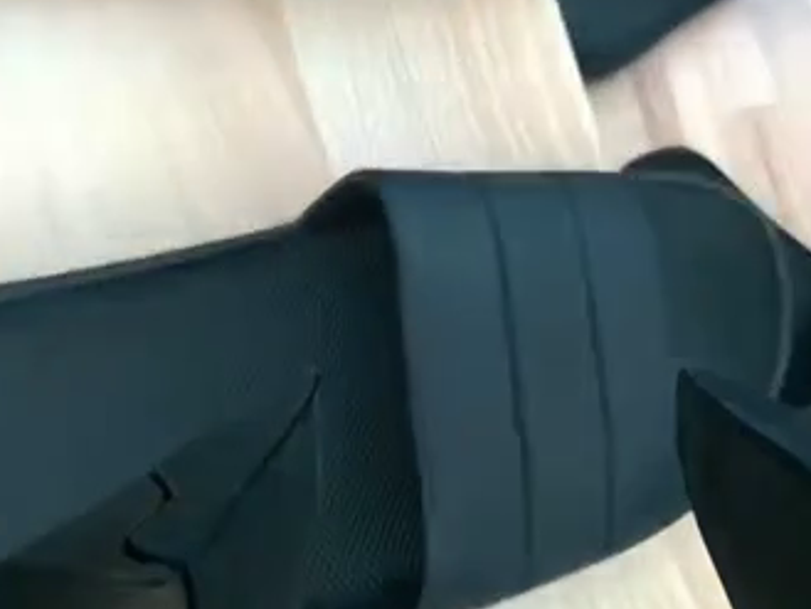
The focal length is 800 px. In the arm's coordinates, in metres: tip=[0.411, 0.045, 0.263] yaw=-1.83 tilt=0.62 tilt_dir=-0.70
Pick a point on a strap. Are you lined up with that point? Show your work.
Strap: pixel (533, 311)
Going straight down, the gripper lands at: (404, 404)
Gap right in the picture ≈ 0.030 m
Gap up in the picture ≈ 0.020 m
Picture right, in the arm's axes = (cos(yaw), sin(yaw)) = (cos(-1.83), sin(-1.83)) = (-0.256, -0.967)
Picture up, in the arm's axes = (-sin(yaw), cos(yaw)) = (0.967, -0.256)
Move = gap right · picture right + gap up · picture up = 0.030 · (-0.256, -0.967) + 0.020 · (0.967, -0.256) = (0.012, -0.034) m
Target = tip + move = (0.411, 0.045) + (0.012, -0.034) = (0.423, 0.011) m
Length of the move = √(0.012² + (-0.034)²) = 0.036 m
Lined up (within 0.02 m)? 0.036 ≥ 0.02, so no
